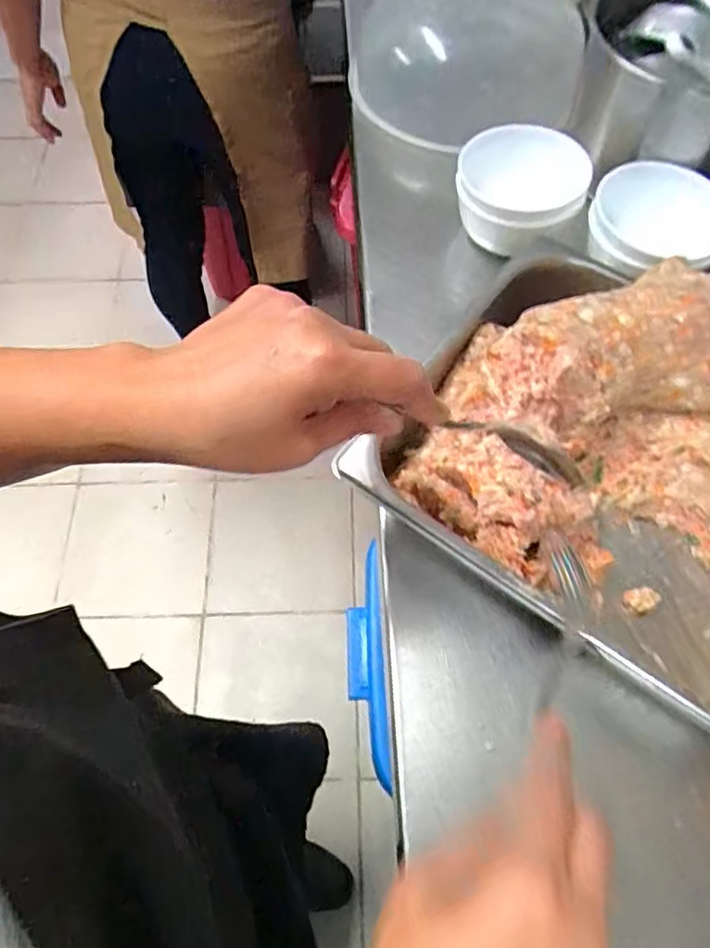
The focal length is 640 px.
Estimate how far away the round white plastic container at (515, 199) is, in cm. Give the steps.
Edges: (455, 183), (591, 183)
Actual size ≈ 11.5 cm
Apparent size = 591 - 455 = 136 px
Depth = focal length * actual size / apparent size = 640 * 11.5 / 136 = 54.1 cm
